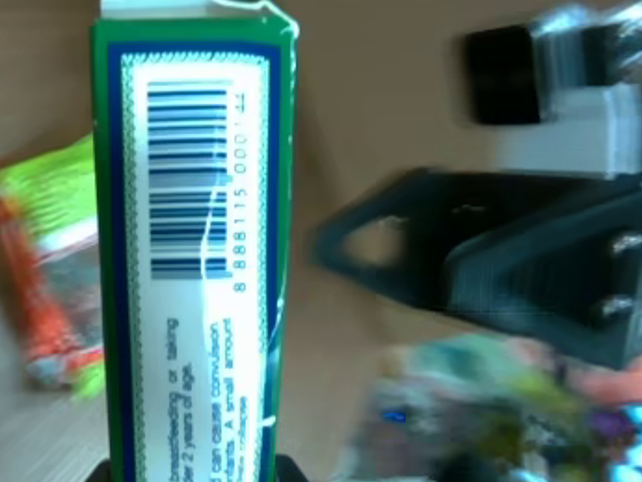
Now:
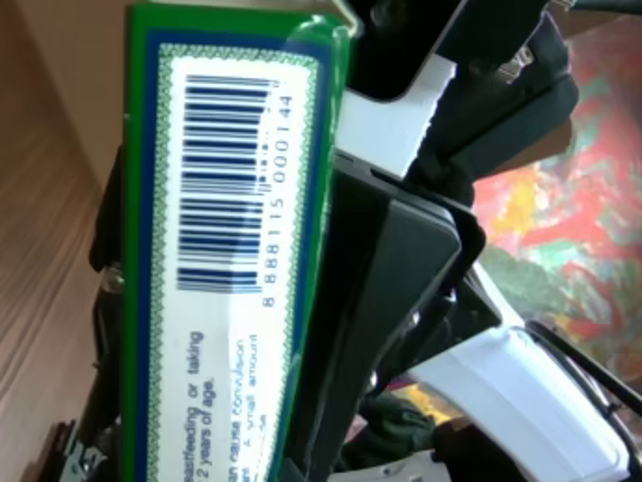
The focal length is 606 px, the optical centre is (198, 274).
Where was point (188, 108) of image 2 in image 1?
moved
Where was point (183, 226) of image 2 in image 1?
moved
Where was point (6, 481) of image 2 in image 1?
out of view
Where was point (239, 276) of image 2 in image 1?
moved
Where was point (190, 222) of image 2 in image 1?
moved
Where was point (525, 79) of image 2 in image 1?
moved
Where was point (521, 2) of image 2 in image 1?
moved
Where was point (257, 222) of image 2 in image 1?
moved
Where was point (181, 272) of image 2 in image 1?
moved
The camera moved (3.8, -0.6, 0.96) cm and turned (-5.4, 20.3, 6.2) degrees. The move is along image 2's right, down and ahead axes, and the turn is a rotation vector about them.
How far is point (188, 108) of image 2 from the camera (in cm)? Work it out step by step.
Match in image 1: it moved, so can't triangulate
Depth by eye ≈ 6.4 cm
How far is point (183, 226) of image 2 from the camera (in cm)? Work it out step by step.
Match in image 1: it moved, so can't triangulate
Depth by eye ≈ 6.8 cm
